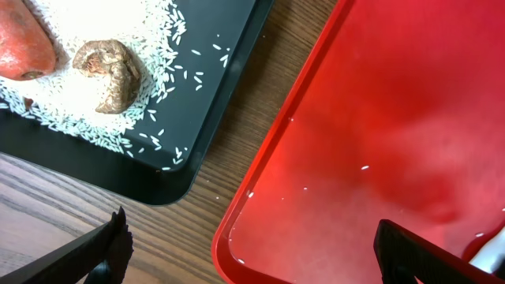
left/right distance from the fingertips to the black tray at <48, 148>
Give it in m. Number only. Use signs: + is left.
+0.144
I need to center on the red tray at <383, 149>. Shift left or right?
right
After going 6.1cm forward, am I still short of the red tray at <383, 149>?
Yes.
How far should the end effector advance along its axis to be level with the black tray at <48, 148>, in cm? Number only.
8.8
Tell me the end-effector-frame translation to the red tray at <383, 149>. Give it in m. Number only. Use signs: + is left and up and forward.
[-0.115, -0.031, +0.128]
